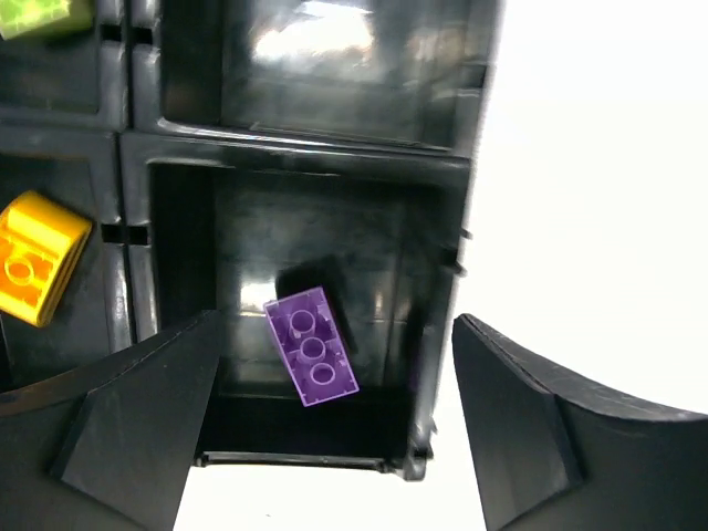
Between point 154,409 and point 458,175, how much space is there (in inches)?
4.50

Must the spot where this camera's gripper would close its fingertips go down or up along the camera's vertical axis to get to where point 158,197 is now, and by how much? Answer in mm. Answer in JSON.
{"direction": "up", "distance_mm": 43}

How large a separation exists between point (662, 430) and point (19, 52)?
265mm

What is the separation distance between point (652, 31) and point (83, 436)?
280 millimetres

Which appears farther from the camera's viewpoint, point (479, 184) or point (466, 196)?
point (479, 184)

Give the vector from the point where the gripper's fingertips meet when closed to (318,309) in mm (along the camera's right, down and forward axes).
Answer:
(-10, 1, 64)

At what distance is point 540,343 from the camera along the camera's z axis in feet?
0.853

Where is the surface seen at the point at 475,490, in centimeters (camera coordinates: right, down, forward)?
(8.5, 14.8, 29.1)

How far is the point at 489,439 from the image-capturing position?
10.8cm

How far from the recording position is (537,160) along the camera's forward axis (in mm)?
228

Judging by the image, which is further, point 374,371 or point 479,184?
point 374,371

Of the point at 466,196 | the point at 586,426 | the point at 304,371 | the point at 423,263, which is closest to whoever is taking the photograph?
the point at 586,426

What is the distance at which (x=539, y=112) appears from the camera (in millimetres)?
221

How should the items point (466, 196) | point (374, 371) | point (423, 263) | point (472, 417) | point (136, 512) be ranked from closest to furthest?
point (136, 512)
point (472, 417)
point (466, 196)
point (423, 263)
point (374, 371)

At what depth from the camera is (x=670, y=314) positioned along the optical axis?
25.7 cm

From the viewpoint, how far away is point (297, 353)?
8.73 inches

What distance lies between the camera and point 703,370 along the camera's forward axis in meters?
0.270

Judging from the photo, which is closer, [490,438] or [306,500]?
[490,438]

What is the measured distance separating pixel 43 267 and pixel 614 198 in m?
0.298

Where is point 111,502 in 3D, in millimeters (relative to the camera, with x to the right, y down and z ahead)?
(-46, 44, 82)

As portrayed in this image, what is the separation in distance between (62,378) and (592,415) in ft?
0.320

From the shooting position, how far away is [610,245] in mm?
243

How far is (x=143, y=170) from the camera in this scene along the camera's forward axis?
141 millimetres

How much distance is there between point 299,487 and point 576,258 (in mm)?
225

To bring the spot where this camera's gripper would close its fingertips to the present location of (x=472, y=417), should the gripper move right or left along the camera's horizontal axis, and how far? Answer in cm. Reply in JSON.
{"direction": "right", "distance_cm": 4.0}

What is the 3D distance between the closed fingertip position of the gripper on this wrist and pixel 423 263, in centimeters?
5.1

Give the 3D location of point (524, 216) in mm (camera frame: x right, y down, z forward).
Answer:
(96, -31, 236)
